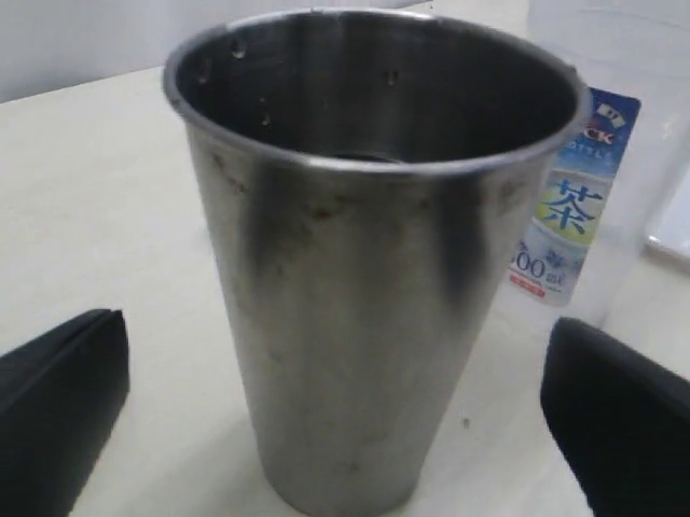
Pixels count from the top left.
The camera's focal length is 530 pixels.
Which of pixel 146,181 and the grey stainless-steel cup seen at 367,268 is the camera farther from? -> pixel 146,181
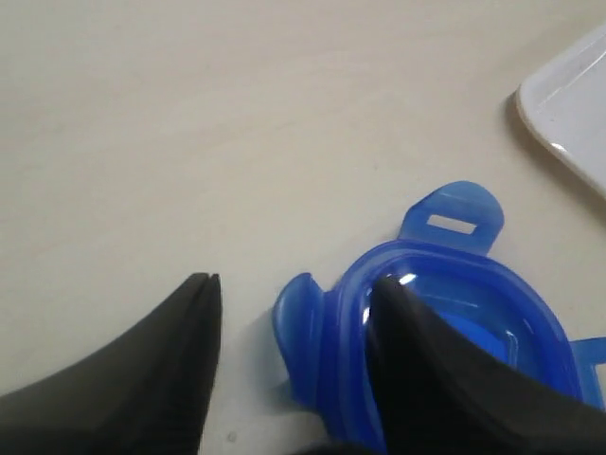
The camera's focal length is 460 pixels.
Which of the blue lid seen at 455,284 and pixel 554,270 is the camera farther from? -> pixel 554,270
